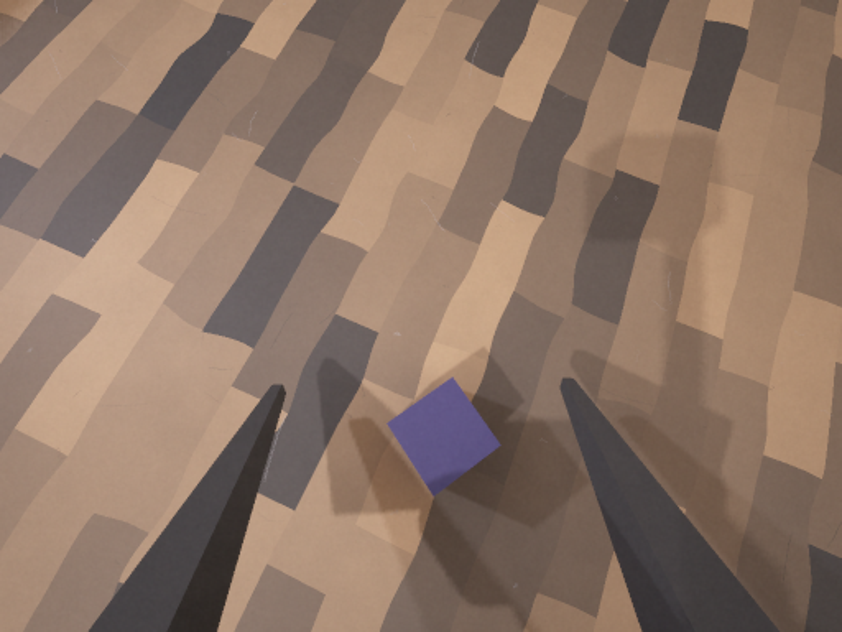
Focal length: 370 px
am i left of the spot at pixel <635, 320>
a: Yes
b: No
a
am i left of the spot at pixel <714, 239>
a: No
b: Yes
b
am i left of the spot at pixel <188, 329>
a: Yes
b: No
b
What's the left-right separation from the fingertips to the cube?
0.3 inches to the right
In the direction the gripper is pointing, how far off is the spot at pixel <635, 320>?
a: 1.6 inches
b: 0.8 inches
a
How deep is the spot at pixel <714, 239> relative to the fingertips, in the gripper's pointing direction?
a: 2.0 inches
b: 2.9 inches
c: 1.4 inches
b
